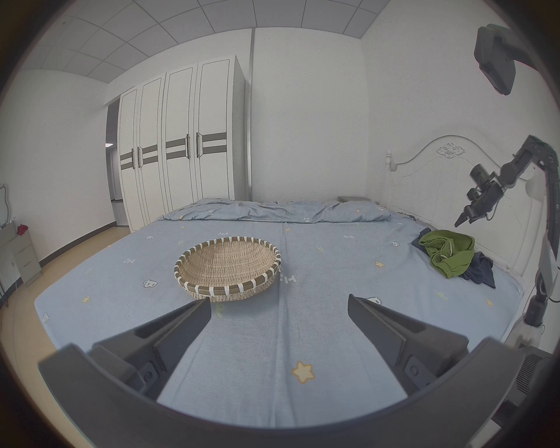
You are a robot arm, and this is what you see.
From the lens, the surface at [358, 149] is about 173 cm away.
The estimated depth of the surface at [367, 114] from the camera is 156 cm.
The straight-line distance between the surface at [367, 114] and the surface at [358, 149] is 51 cm.
From the surface at [169, 199] to the surface at [337, 338] it is 182 cm.
The surface at [251, 212] and the surface at [190, 146] are 101 cm apart.
Measured from the camera, the surface at [251, 212] is 94 cm away.
The photo places the surface at [194, 277] at a depth of 37 cm.
